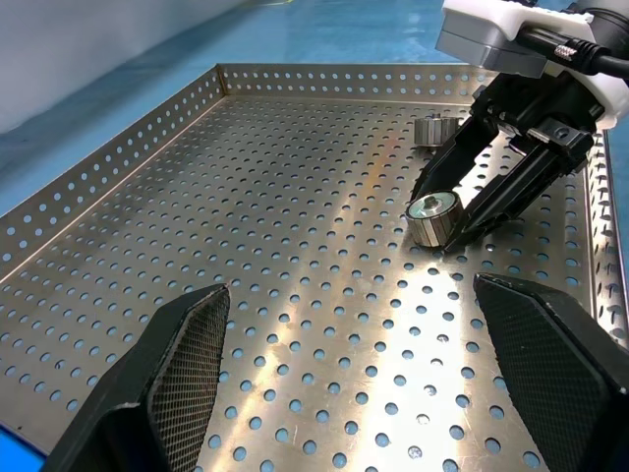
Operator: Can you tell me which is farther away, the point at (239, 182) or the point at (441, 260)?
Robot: The point at (239, 182)
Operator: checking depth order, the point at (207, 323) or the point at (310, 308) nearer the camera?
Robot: The point at (207, 323)
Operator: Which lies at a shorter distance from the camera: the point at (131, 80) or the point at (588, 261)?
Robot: The point at (588, 261)
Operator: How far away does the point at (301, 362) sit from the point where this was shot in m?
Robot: 0.211 m
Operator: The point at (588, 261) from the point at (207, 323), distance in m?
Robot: 0.236 m
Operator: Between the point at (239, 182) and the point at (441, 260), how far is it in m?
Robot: 0.192 m
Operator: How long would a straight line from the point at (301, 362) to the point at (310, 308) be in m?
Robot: 0.036 m
